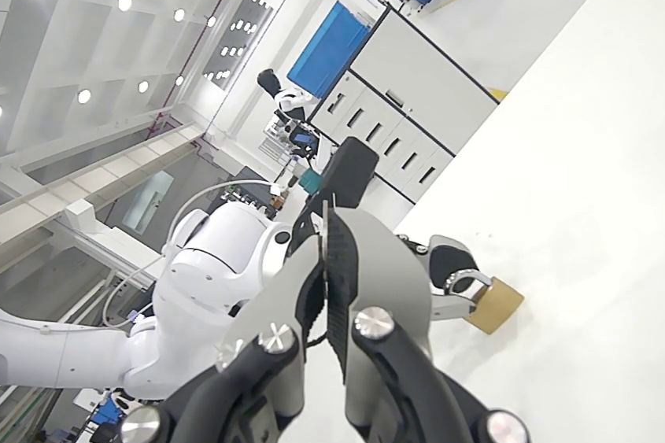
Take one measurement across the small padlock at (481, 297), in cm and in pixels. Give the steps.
Physical size ≈ 6.2 cm
Edge pixels: (451, 275), (508, 318)
Apparent size = √((508 - 451)² + (318 - 275)²) = 71 px
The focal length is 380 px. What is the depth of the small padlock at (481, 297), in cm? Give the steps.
Distance = focal length × physical size / apparent size = 380 × 6.2 / 71 = 33.2 cm
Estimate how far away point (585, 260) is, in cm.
27.6
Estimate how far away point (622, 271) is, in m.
0.244
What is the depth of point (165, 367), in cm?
58.6
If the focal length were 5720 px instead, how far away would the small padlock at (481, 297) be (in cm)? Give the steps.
Distance = focal length × physical size / apparent size = 5720 × 6.2 / 71 = 499.5 cm
